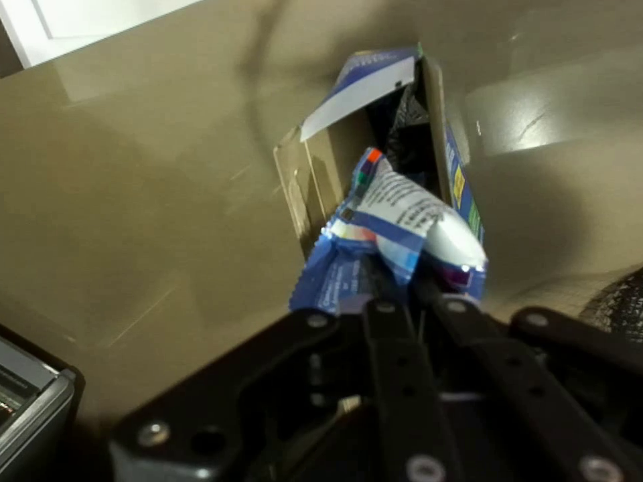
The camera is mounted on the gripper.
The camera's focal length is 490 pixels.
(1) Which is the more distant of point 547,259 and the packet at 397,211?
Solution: point 547,259
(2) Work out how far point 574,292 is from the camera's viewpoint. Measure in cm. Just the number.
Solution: 44.2
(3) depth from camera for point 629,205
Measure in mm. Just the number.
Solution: 401
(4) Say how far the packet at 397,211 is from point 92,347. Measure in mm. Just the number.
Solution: 600
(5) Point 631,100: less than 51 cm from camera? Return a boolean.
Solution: true
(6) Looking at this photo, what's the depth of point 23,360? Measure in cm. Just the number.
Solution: 64.2
